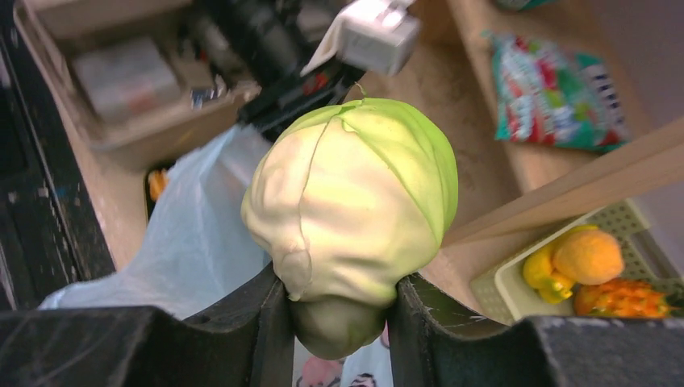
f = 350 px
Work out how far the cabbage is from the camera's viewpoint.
Roughly 9.5 cm
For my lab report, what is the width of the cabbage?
Roughly 5.8 cm
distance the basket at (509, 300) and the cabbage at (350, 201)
Roughly 41.7 cm
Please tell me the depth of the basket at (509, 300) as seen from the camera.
Roughly 43.7 cm
